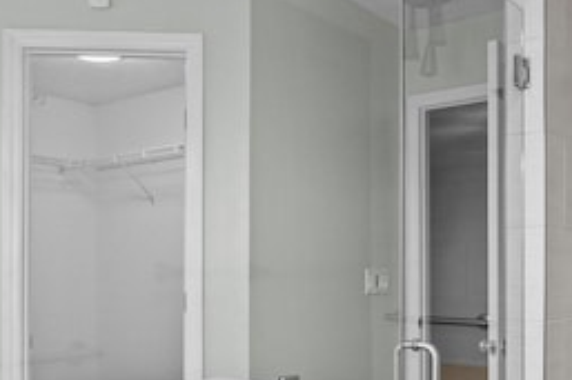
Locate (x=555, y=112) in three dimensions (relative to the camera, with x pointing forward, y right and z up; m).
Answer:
(2.11, 0.81, 0.23)

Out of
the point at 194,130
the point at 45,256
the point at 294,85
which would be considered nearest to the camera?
the point at 45,256

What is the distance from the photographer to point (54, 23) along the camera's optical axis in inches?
41.8

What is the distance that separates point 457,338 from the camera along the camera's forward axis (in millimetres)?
1790

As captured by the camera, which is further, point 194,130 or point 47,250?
point 194,130

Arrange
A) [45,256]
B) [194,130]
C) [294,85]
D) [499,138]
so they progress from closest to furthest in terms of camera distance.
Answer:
1. [45,256]
2. [194,130]
3. [294,85]
4. [499,138]

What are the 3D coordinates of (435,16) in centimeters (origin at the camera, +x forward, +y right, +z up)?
(184, 38, 43)

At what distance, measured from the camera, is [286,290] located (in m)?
1.36

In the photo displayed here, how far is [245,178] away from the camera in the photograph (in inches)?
51.5

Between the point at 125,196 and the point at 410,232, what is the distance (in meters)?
0.79

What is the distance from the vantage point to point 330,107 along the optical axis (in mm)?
1537

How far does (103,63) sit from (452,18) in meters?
1.10

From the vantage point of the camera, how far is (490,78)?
199 cm

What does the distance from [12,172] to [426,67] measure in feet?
3.65

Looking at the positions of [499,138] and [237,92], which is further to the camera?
[499,138]

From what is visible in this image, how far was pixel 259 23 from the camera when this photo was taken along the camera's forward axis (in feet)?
4.56

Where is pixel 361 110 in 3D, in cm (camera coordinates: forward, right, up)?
(158, 17, 17)

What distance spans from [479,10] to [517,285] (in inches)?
31.0

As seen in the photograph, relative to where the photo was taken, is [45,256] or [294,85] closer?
[45,256]

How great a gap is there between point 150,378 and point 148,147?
1.20 ft

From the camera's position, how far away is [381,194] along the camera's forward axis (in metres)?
1.58

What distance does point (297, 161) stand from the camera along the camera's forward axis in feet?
4.72

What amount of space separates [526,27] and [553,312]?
0.84m
